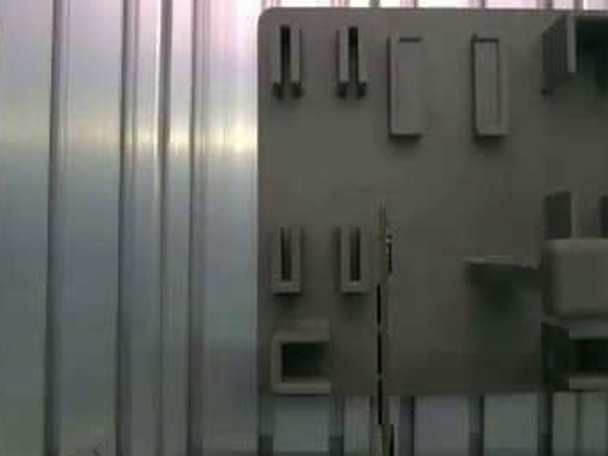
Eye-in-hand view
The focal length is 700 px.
What's the camera depth reading for the tray seen at 450,191? Give it in meters. 0.388
Kindly provide the distance between the spot at pixel 214,419 and the tray seen at 450,191. Give it in meters. 0.184
From this vantage point, how far off is the spot at pixel 325,14? Give it in meters. 0.393
What's the z-distance of the spot at pixel 143,180 from the camera? Give it in meters. 0.399
What distance separates the spot at pixel 559,381 from the camera? Give it in meters. 0.359
What's the depth to the spot at pixel 214,419? Give it in meters. 0.391
